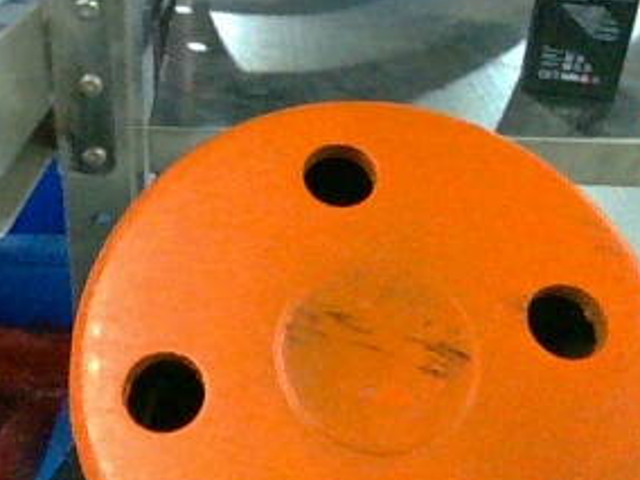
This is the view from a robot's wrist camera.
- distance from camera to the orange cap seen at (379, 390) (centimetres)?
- Roughly 6.6cm.
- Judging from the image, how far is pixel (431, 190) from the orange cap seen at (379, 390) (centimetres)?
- I get 1.5cm.
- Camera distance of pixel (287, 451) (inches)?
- Approximately 2.6in.
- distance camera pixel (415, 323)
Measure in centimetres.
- That's 6.7cm.
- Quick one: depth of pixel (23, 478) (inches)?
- Roughly 33.7in.
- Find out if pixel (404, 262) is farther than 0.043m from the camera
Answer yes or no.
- yes
